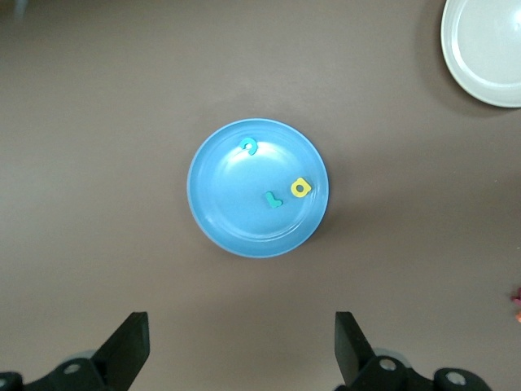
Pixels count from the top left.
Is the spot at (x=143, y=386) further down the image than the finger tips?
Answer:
yes
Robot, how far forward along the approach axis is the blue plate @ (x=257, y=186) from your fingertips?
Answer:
11.8 in
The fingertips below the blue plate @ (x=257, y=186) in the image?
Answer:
yes
